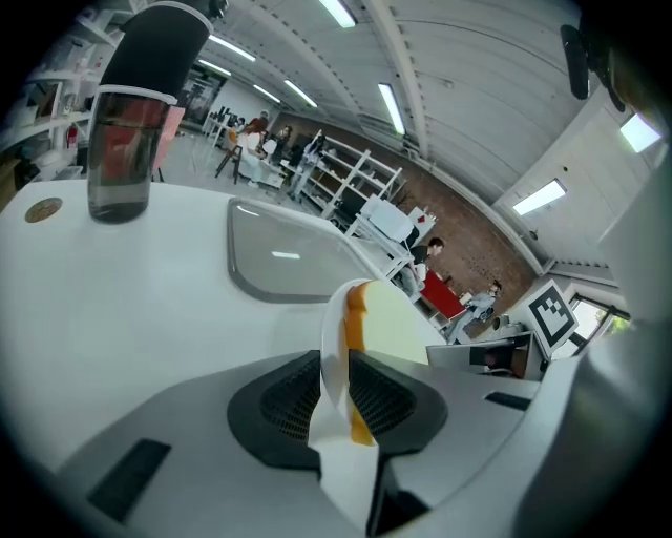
lens-to-surface at (x=442, y=205) distance: 333 cm
lens-to-surface at (x=289, y=225) distance: 36 cm
lens-to-surface at (x=302, y=144) distance: 516 cm
lens-to-surface at (x=341, y=163) distance: 410 cm
lens-to-surface at (x=296, y=332) distance: 17 cm
